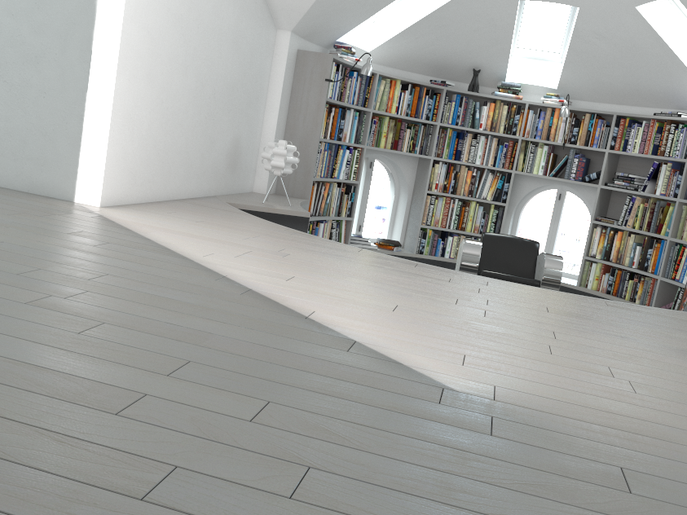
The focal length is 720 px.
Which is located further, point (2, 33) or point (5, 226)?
point (2, 33)

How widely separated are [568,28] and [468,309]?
556cm

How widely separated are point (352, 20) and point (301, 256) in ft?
12.7

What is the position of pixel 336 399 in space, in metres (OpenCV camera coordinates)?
(-0.02, 0.34, 1.73)

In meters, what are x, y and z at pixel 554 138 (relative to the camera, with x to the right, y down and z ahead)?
(2.33, -1.31, 7.99)

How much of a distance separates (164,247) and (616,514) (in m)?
2.35

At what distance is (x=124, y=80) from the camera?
410cm

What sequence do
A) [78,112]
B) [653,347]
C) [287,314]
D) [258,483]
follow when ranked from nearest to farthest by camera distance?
[258,483] < [287,314] < [653,347] < [78,112]

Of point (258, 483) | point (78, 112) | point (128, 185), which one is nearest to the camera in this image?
point (258, 483)

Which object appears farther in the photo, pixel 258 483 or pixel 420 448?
pixel 420 448

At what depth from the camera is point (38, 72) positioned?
410 cm

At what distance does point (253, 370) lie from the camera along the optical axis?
1835 mm

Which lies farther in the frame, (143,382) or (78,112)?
(78,112)

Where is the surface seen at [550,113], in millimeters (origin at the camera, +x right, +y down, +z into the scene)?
(2271, -1580, 7938)

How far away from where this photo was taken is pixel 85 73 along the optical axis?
403 cm

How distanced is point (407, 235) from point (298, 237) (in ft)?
14.0

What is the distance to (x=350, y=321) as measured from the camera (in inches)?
98.4

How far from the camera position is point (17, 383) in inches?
59.1

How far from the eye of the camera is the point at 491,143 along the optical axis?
8.15 meters

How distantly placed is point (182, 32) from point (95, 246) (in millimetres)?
2176

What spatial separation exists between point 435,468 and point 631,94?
7.15 metres

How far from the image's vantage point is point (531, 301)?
3477 mm

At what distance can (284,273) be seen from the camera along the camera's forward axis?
3.13 meters
